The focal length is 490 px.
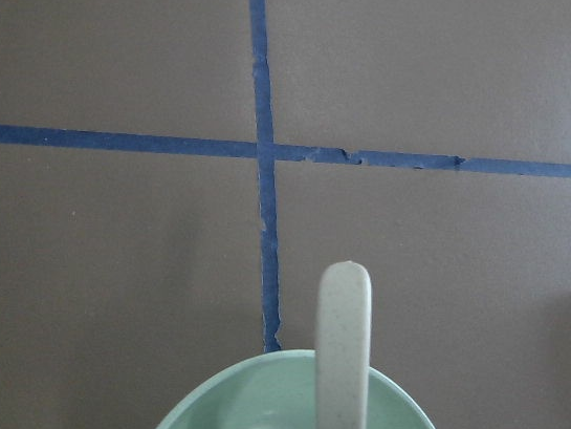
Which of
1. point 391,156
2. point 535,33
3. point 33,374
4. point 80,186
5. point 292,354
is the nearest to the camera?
point 292,354

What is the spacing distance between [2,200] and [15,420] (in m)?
0.100

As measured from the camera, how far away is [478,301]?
0.942ft

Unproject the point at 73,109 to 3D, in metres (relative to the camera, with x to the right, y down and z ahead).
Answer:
(-0.111, -0.055, 0.260)

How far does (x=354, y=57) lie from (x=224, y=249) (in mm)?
153

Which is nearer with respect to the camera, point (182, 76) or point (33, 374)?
point (33, 374)

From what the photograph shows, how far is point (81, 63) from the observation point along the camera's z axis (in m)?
0.268

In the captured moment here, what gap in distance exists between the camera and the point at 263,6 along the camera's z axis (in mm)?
307

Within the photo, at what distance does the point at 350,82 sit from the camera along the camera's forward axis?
12.11 inches

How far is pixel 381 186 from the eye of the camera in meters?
0.292

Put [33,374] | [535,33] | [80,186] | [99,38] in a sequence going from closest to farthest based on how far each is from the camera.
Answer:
[33,374]
[80,186]
[99,38]
[535,33]

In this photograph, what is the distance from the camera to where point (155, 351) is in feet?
0.774

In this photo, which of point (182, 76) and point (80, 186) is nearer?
point (80, 186)

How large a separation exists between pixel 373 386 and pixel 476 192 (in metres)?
0.160

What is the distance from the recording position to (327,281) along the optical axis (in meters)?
0.115

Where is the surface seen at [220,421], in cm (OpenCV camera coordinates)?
(-2.7, 8.7, 20.6)

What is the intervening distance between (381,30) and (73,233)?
0.754ft

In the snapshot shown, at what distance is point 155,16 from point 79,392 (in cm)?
20.7

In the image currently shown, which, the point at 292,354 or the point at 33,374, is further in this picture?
the point at 33,374

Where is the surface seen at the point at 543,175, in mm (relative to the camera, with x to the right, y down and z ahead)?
(176, -27, 327)

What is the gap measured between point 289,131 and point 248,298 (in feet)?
0.329

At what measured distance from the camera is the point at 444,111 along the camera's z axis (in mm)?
320

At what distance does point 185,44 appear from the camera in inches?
11.28
